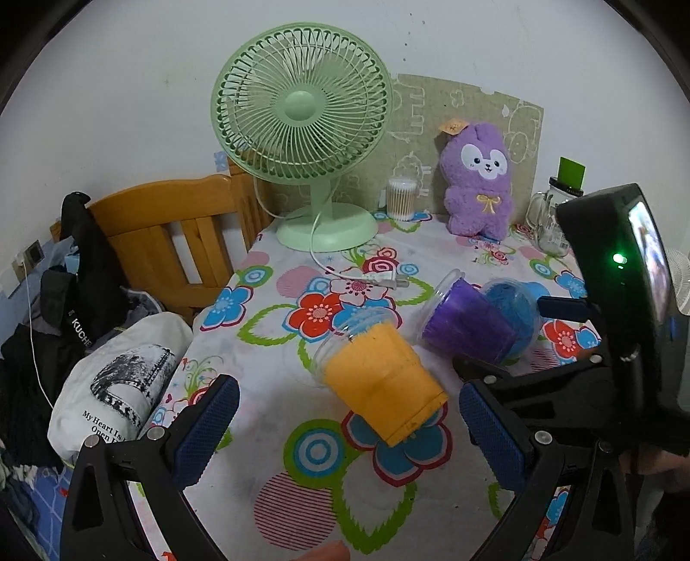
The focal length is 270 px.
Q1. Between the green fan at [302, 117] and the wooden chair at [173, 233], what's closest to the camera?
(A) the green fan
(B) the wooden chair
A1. A

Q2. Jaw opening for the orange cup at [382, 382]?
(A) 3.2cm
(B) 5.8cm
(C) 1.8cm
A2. B

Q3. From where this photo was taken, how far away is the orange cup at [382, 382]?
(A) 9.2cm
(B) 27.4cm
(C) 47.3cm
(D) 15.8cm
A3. D

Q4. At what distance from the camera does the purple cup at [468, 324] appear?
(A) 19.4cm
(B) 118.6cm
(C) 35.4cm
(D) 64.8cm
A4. A

